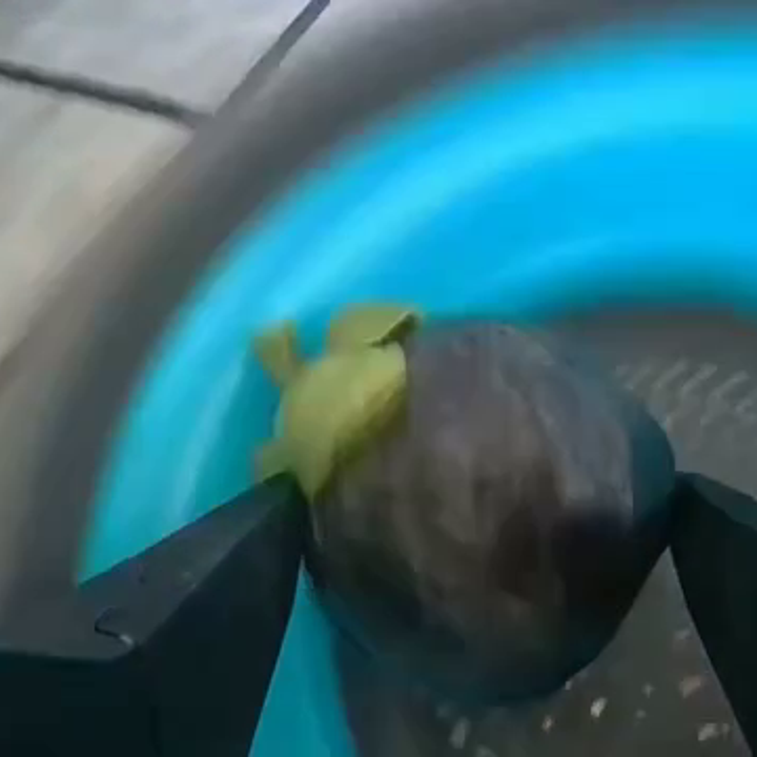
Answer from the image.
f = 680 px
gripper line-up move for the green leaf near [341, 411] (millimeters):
24 to the left; 18 up
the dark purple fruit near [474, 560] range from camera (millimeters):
90
